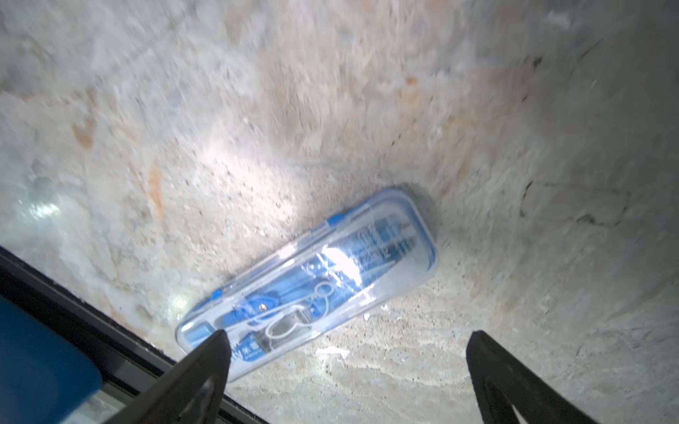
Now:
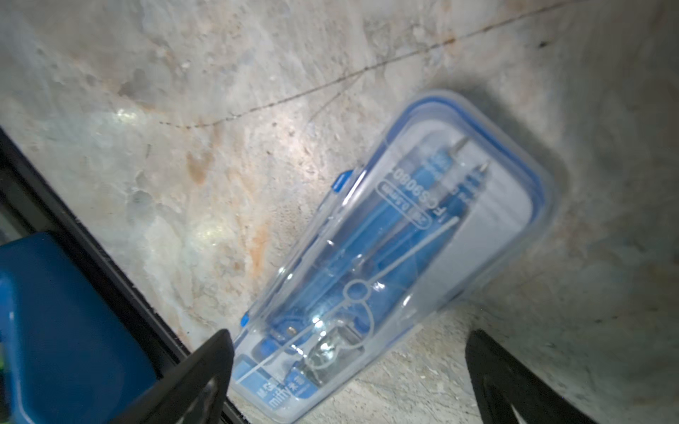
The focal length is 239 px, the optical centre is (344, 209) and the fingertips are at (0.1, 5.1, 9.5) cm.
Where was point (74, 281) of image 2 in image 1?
out of view
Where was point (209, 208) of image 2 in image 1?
[104, 168]
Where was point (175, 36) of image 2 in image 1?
[35, 28]
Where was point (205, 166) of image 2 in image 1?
[91, 130]
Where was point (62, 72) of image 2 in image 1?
out of view
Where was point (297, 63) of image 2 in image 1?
[136, 24]
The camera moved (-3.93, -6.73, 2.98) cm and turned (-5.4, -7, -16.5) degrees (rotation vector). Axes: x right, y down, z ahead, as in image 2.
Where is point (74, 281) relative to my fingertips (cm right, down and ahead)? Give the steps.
In image 1: out of view, so can't triangulate
Depth ≈ 14.5 cm
Right of the camera ≈ -16.5 cm
Down from the camera ≈ 4.1 cm
From the fingertips = (right, down, depth) - fingertips = (-16.5, 4.1, 14.5) - (0.1, 5.1, 9.5) = (-16.6, -1.0, 5.0) cm
Is that point where the fingertips would close? no
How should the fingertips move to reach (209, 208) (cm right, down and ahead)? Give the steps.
In image 1: (104, 168)
Lens distortion: small
With the camera's turn undone = (104, 168) rotated by (5.4, 7, 16.5) degrees = (172, 92)
Disparity in y = 92 - 208 = -116 px
Pixels from centre = 92 - 209 = -117 px
Depth = (focal length × move down - pixels from centre × move ahead) / disparity = (239 × (-6.73) - (-117) × 2.98) / (-116) = (-1608.47 - (-348.66)) / (-116) = -1259.81 / (-116) = 10.9 cm
Right of the camera = (x - centre x) × depth / focal length = (209 - 344) × 10.9 / 239 = -6.2 cm
Down from the camera = (y - centre y) × depth / focal length = (208 - 209) × 10.9 / 239 = 0.0 cm
From the fingertips = (right, down, depth) - fingertips = (-6.2, 0.0, 10.9) - (0.1, 5.1, 9.5) = (-6.3, -5.1, 1.4) cm
Is that point where the fingertips would close? no
